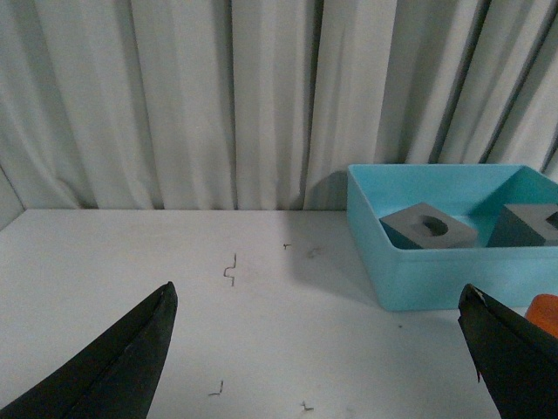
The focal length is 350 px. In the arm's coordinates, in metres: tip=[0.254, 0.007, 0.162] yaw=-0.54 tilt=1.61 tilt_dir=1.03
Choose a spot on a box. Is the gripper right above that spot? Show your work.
Box: pixel (418, 278)
Going straight down, the gripper lands: below the image
Gap right in the image ≈ 0.161 m
Gap up in the image ≈ 0.241 m
Image right, in the arm's axes = (cos(yaw), sin(yaw)) = (cos(-0.54), sin(-0.54)) = (0.858, -0.514)
Image up, in the arm's axes = (-sin(yaw), cos(yaw)) = (0.514, 0.858)
Move = gap right × image right + gap up × image up = 0.161 × (0.858, -0.514) + 0.241 × (0.514, 0.858) = (0.262, 0.124) m
Goal = tip + move = (0.254, 0.007) + (0.262, 0.124) = (0.516, 0.131) m
Distance to move = √(0.262² + 0.124²) = 0.290 m
Lined up (within 0.02 m)? 0.290 ≥ 0.02, so no
